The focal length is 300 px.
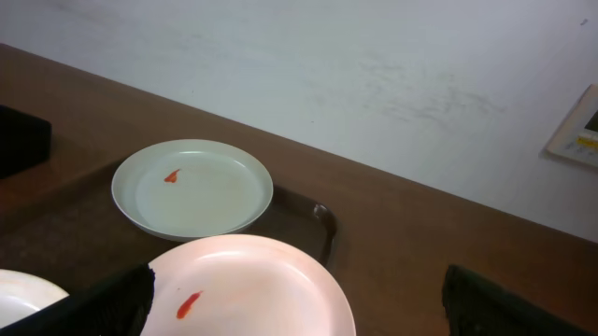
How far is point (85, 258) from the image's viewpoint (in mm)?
278

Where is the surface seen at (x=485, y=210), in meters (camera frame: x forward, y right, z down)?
(0.599, 0.376, 0.087)

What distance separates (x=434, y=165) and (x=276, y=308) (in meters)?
0.469

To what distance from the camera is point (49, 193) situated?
1.089 feet

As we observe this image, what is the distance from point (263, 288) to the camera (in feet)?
0.949

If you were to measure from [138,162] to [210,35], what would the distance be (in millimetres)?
334

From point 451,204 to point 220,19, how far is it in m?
0.575

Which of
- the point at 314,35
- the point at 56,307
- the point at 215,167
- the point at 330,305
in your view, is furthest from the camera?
the point at 314,35

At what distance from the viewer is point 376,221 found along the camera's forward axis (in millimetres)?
462

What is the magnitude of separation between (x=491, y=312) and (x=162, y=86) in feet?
2.369

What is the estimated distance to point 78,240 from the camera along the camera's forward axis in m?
0.293

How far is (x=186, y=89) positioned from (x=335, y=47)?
13.11 inches

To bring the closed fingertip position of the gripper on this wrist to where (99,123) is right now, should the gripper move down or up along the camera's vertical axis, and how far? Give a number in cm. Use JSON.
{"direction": "up", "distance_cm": 10.7}

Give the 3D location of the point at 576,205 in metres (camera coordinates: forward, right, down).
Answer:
(0.585, 0.545, 0.076)

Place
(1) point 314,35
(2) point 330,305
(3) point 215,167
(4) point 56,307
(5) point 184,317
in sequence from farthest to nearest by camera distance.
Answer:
(1) point 314,35
(3) point 215,167
(2) point 330,305
(5) point 184,317
(4) point 56,307

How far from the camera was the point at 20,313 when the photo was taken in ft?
0.713

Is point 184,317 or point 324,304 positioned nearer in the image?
point 184,317

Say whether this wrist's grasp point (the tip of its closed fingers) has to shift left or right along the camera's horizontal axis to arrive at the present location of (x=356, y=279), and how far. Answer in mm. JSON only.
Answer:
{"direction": "right", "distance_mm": 69}

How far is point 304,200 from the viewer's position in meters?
0.437

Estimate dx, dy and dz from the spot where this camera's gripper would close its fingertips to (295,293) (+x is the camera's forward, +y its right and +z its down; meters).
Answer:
(0.194, 0.000, 0.086)

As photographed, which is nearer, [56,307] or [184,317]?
[56,307]

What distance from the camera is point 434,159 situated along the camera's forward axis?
23.90 inches

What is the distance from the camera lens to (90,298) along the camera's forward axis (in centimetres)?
6.8

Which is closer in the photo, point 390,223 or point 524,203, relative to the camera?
point 390,223

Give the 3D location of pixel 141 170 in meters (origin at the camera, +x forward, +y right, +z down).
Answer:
(0.390, -0.200, 0.005)

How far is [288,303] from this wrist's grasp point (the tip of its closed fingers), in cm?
20.8

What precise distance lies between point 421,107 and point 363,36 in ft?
0.561
